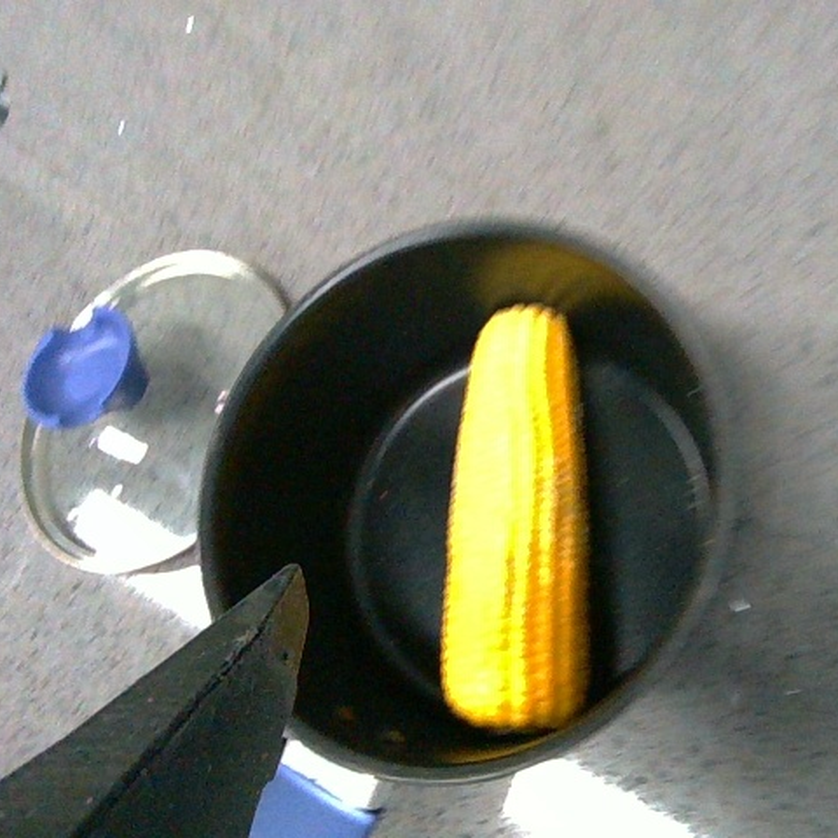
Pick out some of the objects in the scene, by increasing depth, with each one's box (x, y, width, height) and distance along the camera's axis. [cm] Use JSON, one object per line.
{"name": "yellow corn cob", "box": [442, 306, 146, 424], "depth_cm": 21.9}
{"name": "black pot", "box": [201, 223, 529, 559], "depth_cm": 27.9}
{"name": "blue object", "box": [23, 306, 125, 122], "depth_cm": 29.5}
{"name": "clear lid with blue knob", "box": [21, 251, 265, 322], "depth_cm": 30.1}

